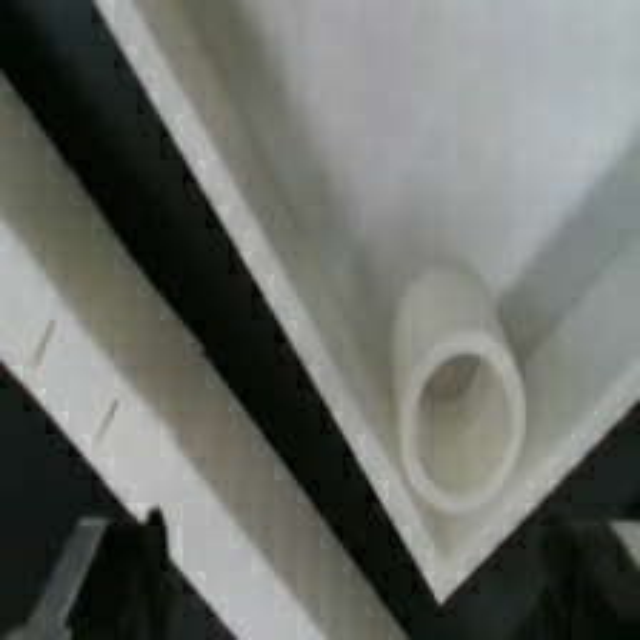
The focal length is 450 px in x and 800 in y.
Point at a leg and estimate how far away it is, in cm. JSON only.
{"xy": [458, 418], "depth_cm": 14.8}
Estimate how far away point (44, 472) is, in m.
0.164
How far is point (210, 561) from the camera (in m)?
0.136
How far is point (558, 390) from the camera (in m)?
0.134
